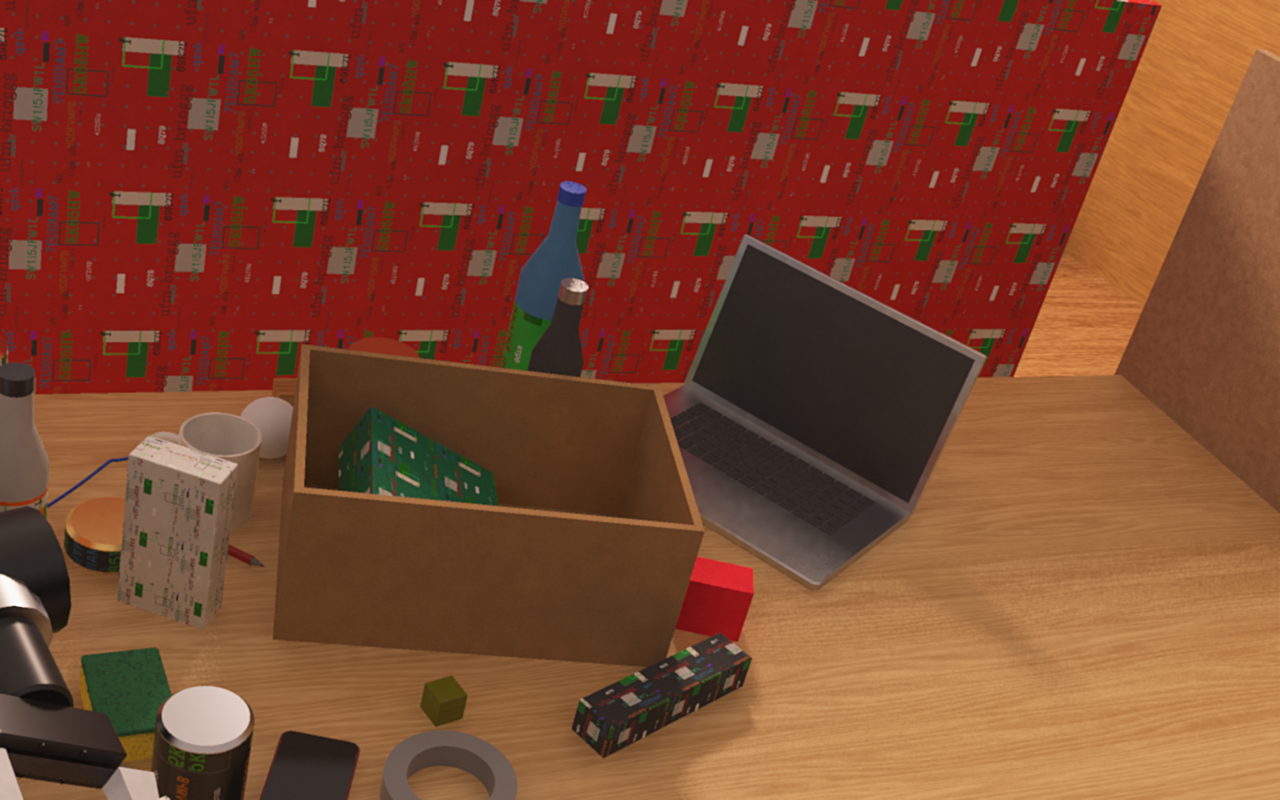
Query: Can you see whether the box near (176, 531) or the laptop near (813, 415) is farther from the camera? Reply in plain English.
Result: I think the laptop.
Query: Quick check: how far is the block near (717, 599) from the laptop near (813, 415)? Use metres. Reply in plain English.
Result: 0.42 meters
Query: How far back from the lens is the sponge near (126, 694)? Use metres. Reply in plain English.
Result: It's roughly 1.33 meters from the lens.
Query: If I'm looking through this camera, how far away is the spot at (69, 541)? Use metres. Reply in plain English.
Result: 1.50 meters.
Query: distance camera the block near (717, 599)
Use metres. Reply in plain English.
Result: About 1.62 meters.
